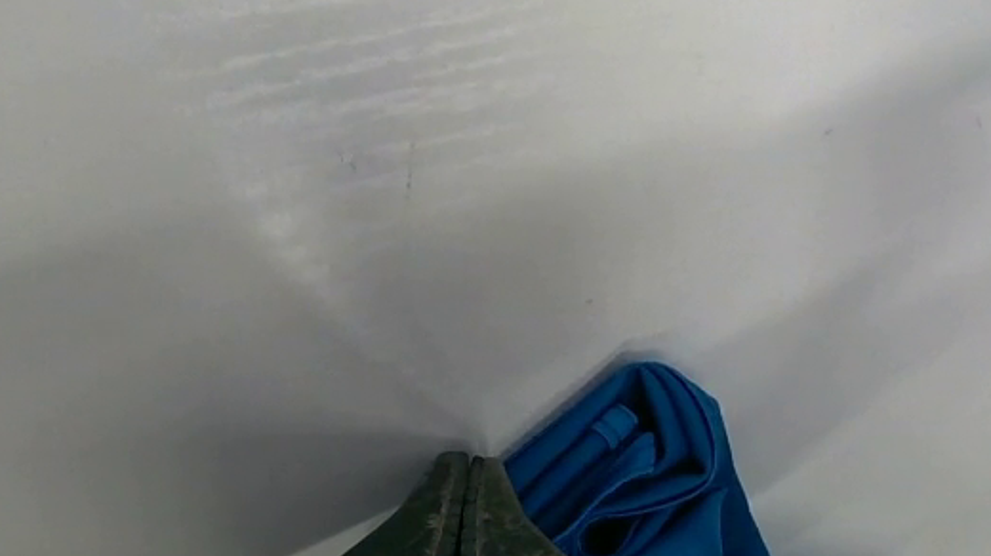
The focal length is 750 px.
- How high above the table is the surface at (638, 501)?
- 0.017 m
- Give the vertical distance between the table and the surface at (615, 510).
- 0.016 m
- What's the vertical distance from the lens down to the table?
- 0.105 m
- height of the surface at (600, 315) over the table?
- 0.000 m
